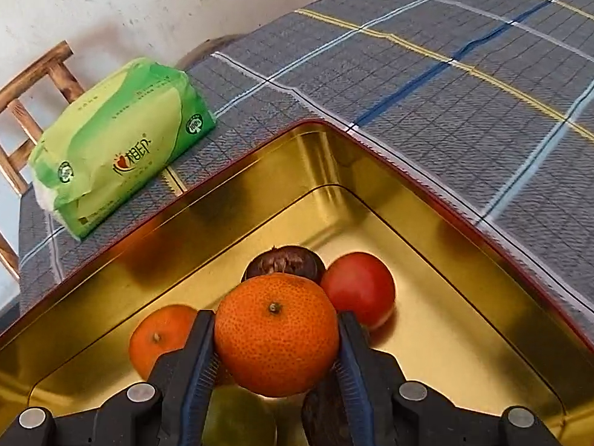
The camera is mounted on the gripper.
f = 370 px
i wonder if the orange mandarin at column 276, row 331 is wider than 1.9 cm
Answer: yes
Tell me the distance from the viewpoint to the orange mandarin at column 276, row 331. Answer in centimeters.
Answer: about 10 cm
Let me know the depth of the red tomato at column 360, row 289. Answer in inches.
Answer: about 5 in
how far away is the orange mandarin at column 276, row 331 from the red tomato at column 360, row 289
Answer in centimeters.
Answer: about 5 cm
